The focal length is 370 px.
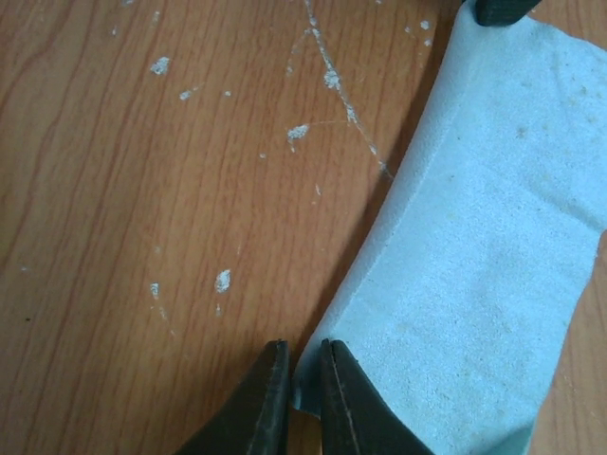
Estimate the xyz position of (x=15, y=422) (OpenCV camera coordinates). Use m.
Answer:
(-0.070, 0.048, 0.091)

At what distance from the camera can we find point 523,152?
115 mm

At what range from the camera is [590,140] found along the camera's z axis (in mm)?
118

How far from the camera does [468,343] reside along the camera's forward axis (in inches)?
4.04

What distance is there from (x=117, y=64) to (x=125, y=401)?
95 millimetres

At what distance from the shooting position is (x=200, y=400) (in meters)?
0.095

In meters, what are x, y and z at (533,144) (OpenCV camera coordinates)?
(0.073, -0.027, 0.116)

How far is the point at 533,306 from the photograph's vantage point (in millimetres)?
106

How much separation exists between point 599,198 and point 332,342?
9.7 centimetres

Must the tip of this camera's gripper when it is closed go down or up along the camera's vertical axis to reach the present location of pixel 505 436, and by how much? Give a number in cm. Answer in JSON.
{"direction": "down", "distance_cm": 2.1}

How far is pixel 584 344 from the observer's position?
0.346 feet

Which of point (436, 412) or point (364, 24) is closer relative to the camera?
point (436, 412)

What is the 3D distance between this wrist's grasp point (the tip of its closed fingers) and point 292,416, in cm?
1.4

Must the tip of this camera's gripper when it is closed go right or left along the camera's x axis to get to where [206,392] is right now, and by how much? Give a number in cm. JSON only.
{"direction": "left", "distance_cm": 2.6}

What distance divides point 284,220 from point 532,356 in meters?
0.080

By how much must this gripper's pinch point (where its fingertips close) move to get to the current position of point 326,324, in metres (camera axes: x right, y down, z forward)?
(0.006, -0.009, 0.005)

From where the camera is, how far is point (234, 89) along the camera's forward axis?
11.2 centimetres

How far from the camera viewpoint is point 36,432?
0.091 meters

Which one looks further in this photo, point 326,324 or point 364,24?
point 364,24

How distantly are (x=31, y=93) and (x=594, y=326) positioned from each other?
0.177m

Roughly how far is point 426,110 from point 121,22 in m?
0.098

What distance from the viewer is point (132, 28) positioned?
0.371ft

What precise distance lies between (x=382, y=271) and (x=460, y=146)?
46 mm

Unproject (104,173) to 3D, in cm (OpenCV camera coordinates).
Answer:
(-5.5, -1.5, 10.4)
